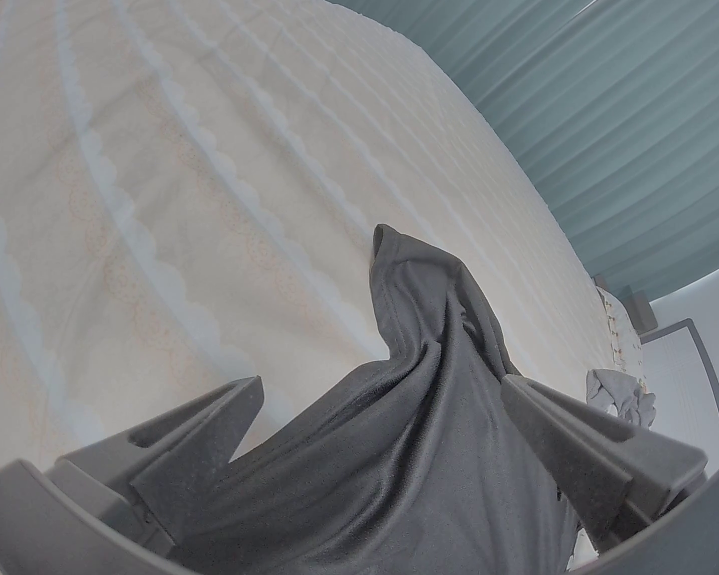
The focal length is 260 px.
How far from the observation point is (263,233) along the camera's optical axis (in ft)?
0.541

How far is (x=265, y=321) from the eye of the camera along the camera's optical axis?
0.148m

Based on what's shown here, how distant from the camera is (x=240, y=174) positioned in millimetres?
168

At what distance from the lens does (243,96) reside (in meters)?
0.190

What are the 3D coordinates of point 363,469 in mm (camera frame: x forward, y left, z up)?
(140, -1, -108)

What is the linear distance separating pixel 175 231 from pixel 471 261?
0.999 feet

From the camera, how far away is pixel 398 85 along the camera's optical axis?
421mm

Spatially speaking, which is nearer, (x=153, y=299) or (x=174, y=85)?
(x=153, y=299)

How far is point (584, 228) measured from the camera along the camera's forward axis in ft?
3.785

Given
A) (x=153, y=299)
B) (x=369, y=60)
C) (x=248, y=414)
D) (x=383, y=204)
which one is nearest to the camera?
(x=248, y=414)

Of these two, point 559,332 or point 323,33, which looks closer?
point 323,33

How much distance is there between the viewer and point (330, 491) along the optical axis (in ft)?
0.414

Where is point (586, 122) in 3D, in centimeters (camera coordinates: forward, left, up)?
(85.6, -114.3, 80.4)

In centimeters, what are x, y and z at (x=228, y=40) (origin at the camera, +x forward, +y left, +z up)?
(20.0, 15.8, 27.2)

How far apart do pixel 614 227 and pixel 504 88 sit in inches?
39.41

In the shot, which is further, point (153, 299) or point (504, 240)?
point (504, 240)

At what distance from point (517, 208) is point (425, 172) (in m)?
0.399

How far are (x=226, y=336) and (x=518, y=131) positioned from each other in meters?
1.573

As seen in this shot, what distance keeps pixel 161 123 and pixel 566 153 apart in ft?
5.285

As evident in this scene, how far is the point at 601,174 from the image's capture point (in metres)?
0.949

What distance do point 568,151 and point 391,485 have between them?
5.223ft

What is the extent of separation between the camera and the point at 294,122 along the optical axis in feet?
0.712

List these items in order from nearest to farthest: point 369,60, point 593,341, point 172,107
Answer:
1. point 172,107
2. point 369,60
3. point 593,341
